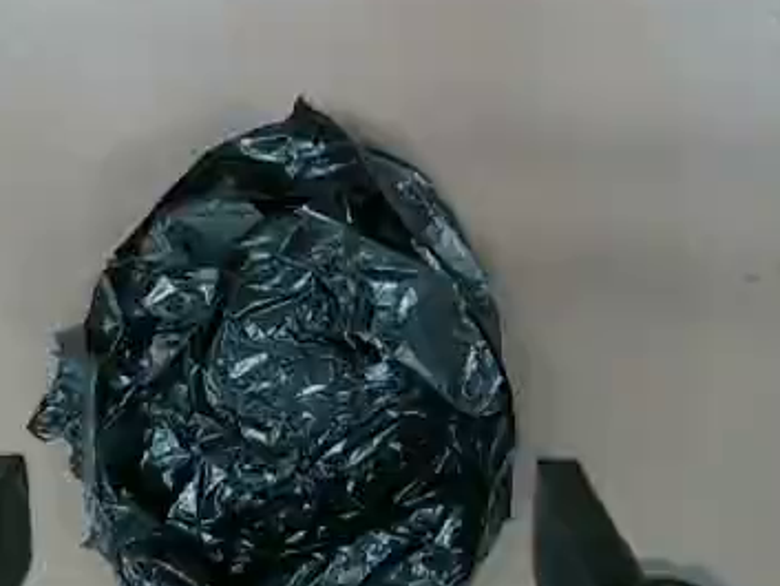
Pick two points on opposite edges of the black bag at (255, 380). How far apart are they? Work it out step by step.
True span: about 30.7 cm
Endpoints: (98, 287), (500, 527)
Apparent span = sqrt((500 - 98)^2 + (527 - 287)^2) = 468 px
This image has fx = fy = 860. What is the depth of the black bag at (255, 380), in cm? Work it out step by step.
Depth = focal length * true span / apparent span = 860 * 30.7 / 468 = 56.4 cm
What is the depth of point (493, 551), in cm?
65.6
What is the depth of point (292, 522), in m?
0.634
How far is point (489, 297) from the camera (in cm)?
59.5
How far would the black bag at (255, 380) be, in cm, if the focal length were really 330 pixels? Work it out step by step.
Depth = focal length * true span / apparent span = 330 * 30.7 / 468 = 21.6 cm
